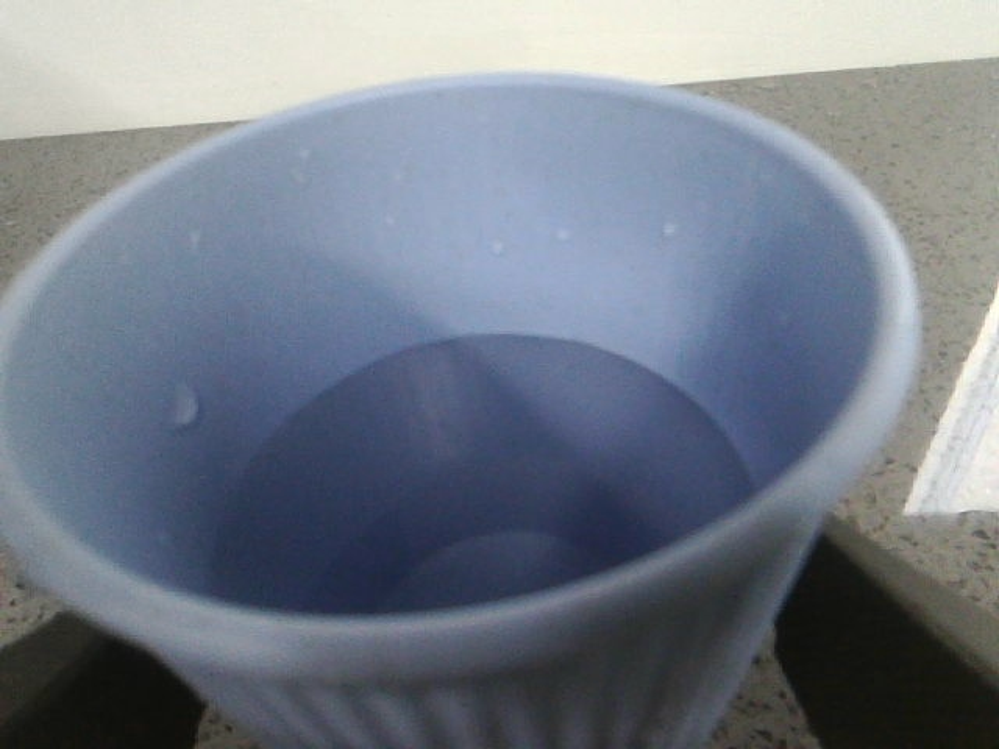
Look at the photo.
<question>The cup near (x=473, y=219): how far in front of the fingers, along the direction the hand points in mm? Roughly is fine.</question>
<answer>14 mm</answer>
<question>Find the gripper displacement, left-right and up-down in the camera view, that aligns it with the cup near (x=473, y=219).
(A) 5 mm left; 51 mm down
(B) 5 mm left; 51 mm up</question>
<answer>(B)</answer>
